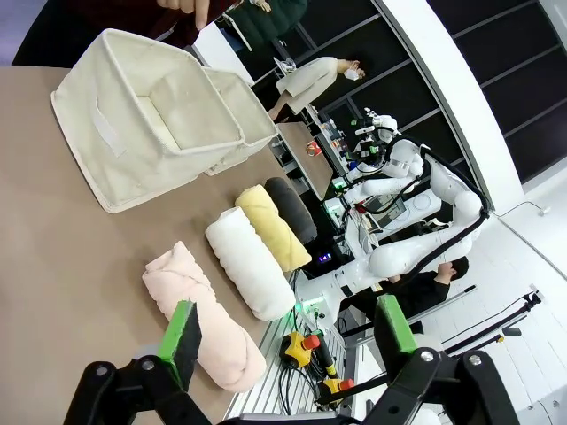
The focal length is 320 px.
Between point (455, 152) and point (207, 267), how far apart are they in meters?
4.396

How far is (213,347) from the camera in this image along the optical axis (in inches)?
14.85

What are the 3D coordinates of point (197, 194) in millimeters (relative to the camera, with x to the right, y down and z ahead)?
(-168, -45, 614)

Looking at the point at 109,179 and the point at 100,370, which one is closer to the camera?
the point at 100,370

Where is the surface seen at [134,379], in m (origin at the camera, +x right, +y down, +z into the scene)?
(-0.047, 0.051, 0.085)

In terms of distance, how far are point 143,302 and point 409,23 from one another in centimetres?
428.8

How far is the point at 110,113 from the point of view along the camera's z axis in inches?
13.50

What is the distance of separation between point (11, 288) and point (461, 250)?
1113mm

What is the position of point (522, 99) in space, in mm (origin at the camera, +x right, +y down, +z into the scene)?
(3214, -1586, 3262)

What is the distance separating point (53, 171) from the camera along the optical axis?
1.086ft

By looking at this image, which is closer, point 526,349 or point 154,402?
point 154,402

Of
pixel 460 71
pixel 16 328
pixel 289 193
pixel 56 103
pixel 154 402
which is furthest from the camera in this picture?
pixel 460 71

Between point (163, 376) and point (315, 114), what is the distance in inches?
150.42

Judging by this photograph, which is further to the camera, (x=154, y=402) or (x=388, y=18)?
(x=388, y=18)

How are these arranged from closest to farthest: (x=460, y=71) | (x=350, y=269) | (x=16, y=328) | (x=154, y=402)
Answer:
(x=154, y=402) → (x=16, y=328) → (x=350, y=269) → (x=460, y=71)

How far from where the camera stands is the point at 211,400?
1.240 ft

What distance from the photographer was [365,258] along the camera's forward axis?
1065 millimetres

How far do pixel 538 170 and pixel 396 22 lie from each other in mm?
2836

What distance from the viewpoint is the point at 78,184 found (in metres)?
0.362

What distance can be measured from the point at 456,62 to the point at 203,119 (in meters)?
4.055

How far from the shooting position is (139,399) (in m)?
0.085

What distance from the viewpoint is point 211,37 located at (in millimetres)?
1352

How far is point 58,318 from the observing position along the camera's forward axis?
0.847 ft
